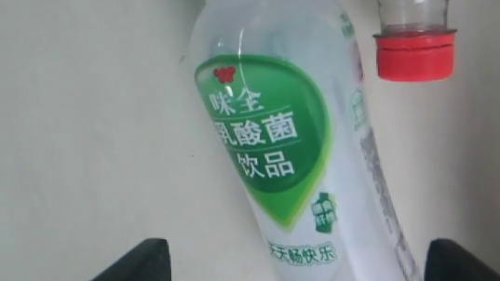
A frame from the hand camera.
horizontal and vertical TCP correction for the green label located at (265, 106) (centimeters): 0.9 left, 3.1 up
fingertip-to-bottle located at (274, 55) distance (centimeters): 6.8
forward gap from fingertips along the gripper's axis to the green label located at (265, 106) (centimeters): 4.6
